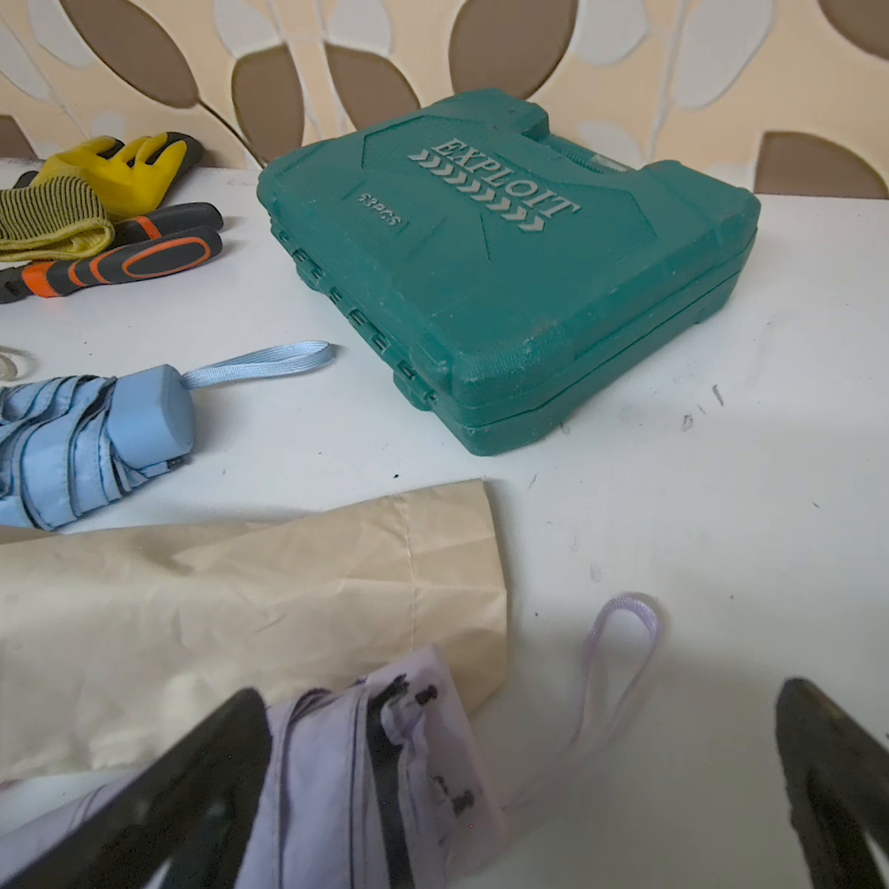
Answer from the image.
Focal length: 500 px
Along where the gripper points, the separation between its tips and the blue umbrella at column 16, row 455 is 116 millimeters.
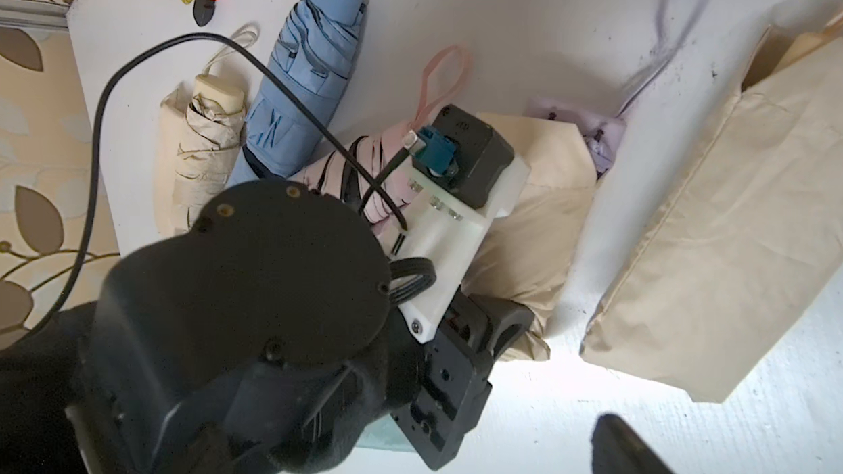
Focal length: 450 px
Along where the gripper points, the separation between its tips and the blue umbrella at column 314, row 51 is 304 millimeters.
